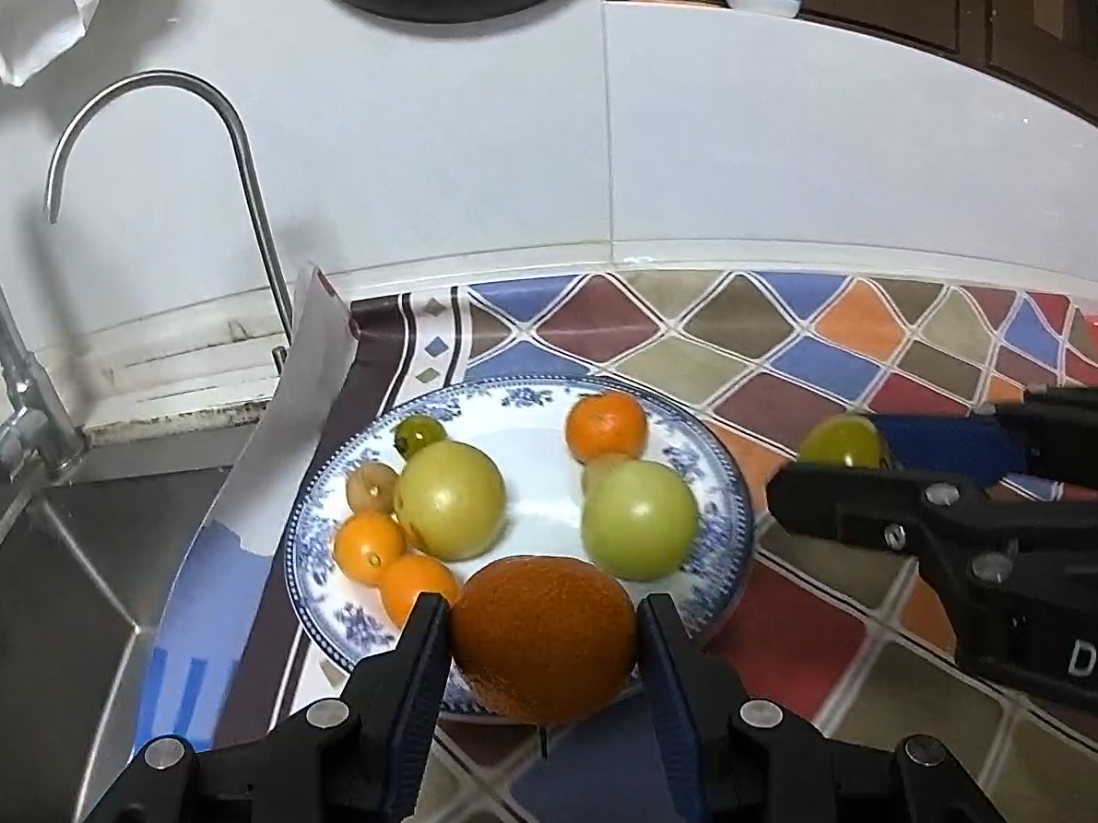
### If y grows downward from the top of the photo, does the large orange seen at (541,629) have a bigger y than the yellow-green fruit seen at (449,488)?
Yes

### With y measured upward from the image's bottom edge, is the y of the small orange seen at (608,422) less than the y of the large orange seen at (541,629)?
No

